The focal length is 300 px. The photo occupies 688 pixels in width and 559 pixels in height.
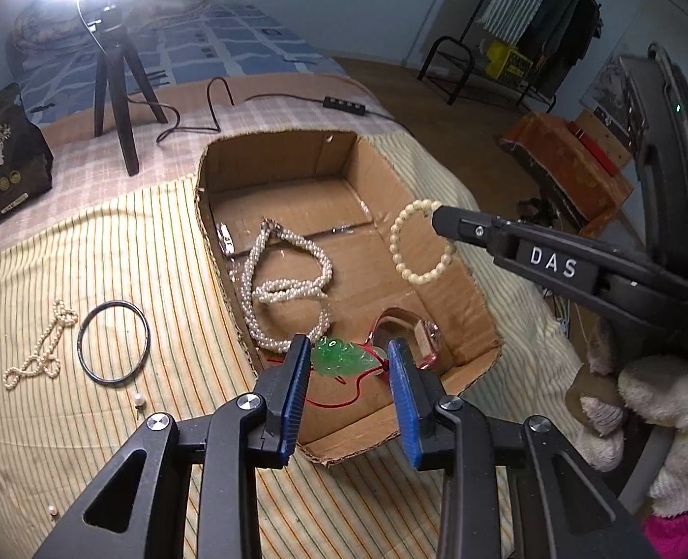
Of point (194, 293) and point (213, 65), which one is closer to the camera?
point (194, 293)

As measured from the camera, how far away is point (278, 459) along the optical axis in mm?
68

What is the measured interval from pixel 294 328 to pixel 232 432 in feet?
0.548

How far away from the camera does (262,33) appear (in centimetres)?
68.0

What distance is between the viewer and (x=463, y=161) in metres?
1.174

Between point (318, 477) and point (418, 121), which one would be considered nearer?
point (318, 477)

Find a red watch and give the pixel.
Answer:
(410, 331)

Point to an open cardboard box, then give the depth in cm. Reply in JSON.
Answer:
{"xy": [464, 297], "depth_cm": 24.0}

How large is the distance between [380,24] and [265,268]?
6.432ft

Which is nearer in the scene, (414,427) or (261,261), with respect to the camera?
(414,427)

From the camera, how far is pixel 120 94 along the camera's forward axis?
215 millimetres

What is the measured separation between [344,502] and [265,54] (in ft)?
2.703

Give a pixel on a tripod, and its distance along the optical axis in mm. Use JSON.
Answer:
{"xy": [117, 90], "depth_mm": 210}

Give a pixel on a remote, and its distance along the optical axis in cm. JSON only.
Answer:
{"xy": [346, 102], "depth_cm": 43.9}

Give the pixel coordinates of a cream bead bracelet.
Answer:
[420, 243]

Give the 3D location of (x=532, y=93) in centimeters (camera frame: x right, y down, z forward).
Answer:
(174.5, -170.0, 199.6)

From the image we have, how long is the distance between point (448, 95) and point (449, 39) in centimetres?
40.2

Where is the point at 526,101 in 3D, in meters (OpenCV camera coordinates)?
(1.964, -1.887, 2.394)

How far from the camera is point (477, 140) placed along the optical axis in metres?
1.363

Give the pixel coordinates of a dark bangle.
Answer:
(113, 342)

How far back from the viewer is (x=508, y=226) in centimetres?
9.0

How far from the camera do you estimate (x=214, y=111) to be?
0.361 m

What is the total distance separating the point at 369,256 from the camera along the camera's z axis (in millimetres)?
290
